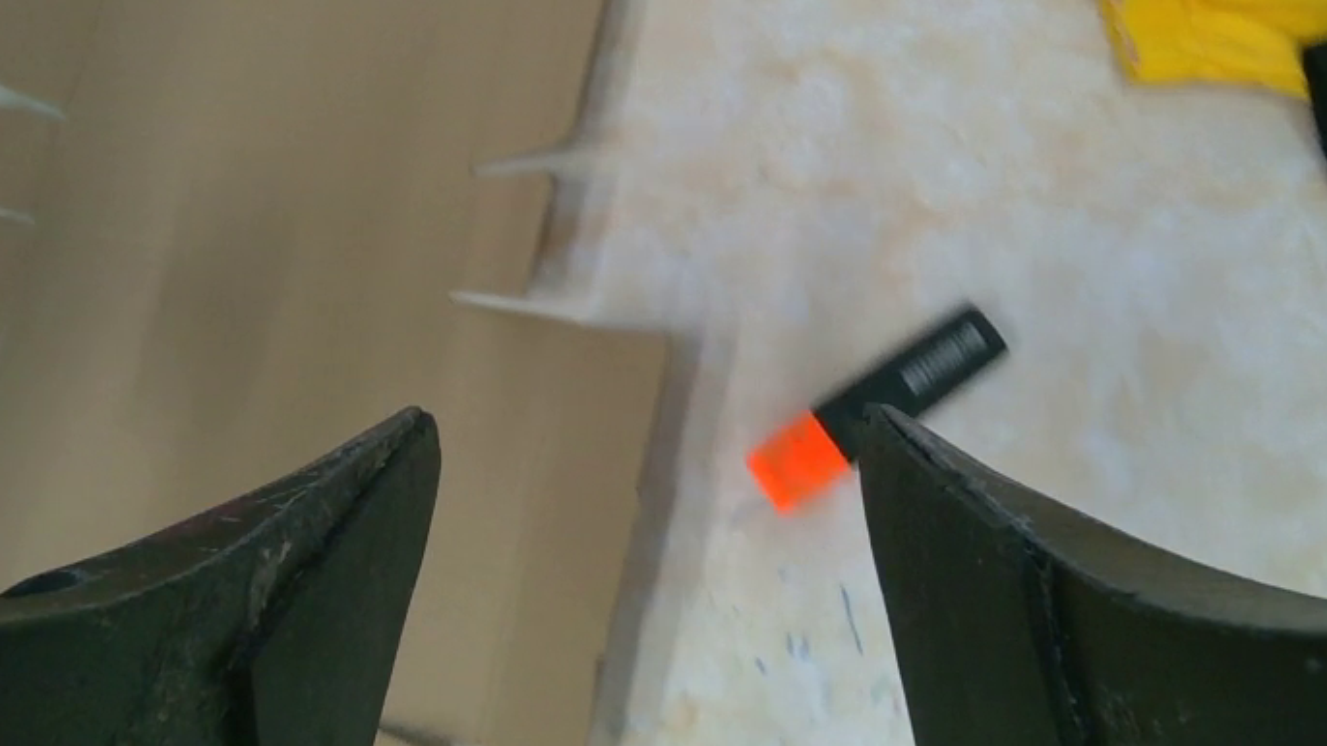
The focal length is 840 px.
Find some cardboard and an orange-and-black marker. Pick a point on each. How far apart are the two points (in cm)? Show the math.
Cardboard: at (296, 12), depth ~ 42.6 cm
Orange-and-black marker: at (797, 460), depth ~ 31.2 cm
Gap in the image plane ~ 31.7 cm
Depth gap = 42.6 - 31.2 = 11.4 cm
Distance = sqrt(gap in the image plane**2 + depth gap**2) = sqrt(31.7**2 + 11.4**2) = 33.7 cm
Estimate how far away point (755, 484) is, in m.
0.329
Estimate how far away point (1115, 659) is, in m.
0.066
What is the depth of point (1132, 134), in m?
0.318
